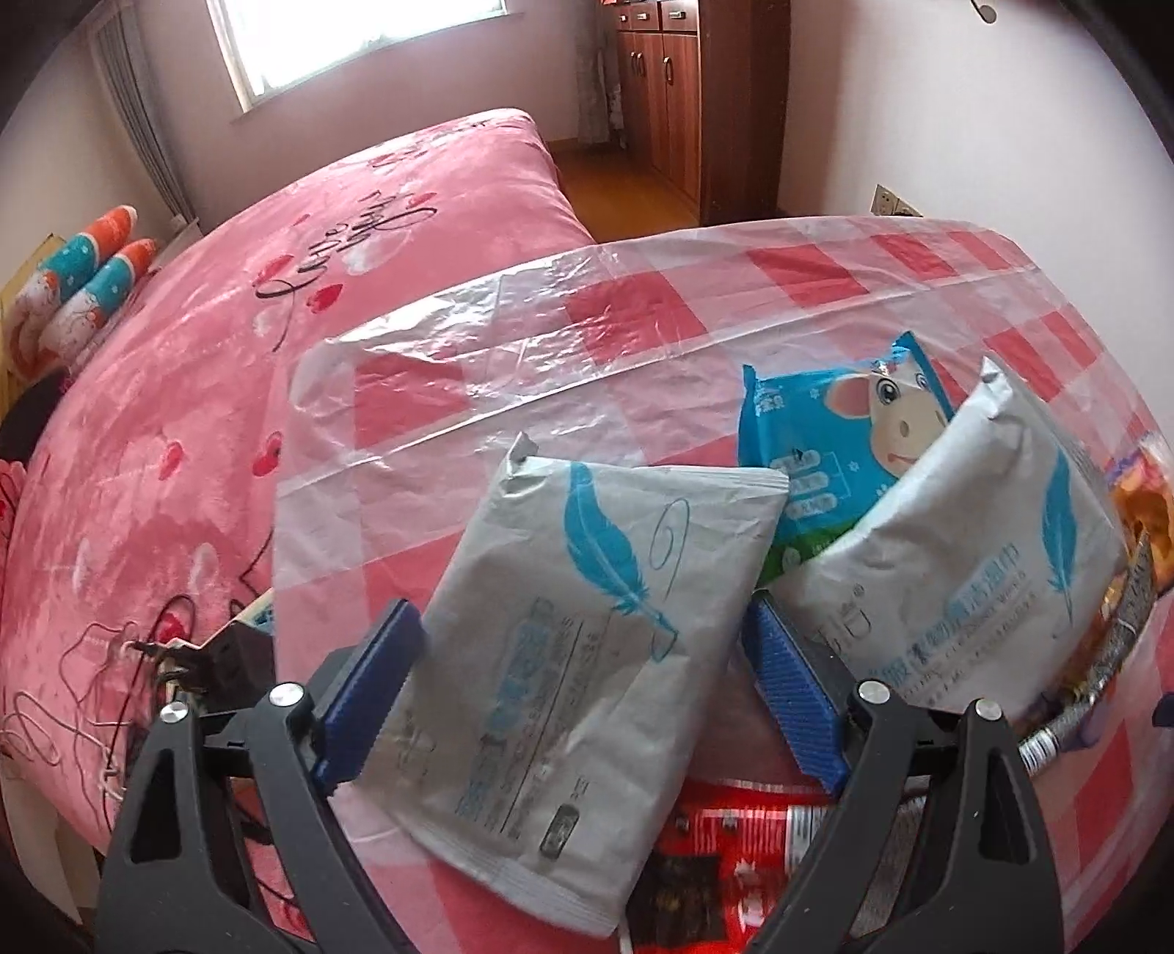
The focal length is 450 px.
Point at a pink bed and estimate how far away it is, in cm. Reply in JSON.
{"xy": [331, 294], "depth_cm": 44.1}
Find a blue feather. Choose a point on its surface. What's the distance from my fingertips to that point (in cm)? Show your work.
Where the fingertips would meet: pixel (579, 596), depth ≈ 13.1 cm
Blue feather: pixel (599, 539), depth ≈ 11.2 cm
Ahead = object depth - fingertip depth = 11.2 - 13.1 = -1.9 cm
Right of the fingertips ≈ 0.5 cm
Down from the fingertips ≈ -2.0 cm
Distance = √(ahead² + right² + down²) = √((-1.9)² + 0.5² + (-2.0)²) = 2.8 cm
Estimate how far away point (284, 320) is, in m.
0.440
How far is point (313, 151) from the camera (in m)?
1.521
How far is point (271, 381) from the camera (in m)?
0.382
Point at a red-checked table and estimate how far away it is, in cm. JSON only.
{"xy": [624, 309], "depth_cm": 21.0}
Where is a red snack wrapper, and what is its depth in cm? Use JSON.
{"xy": [742, 845], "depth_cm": 7.5}
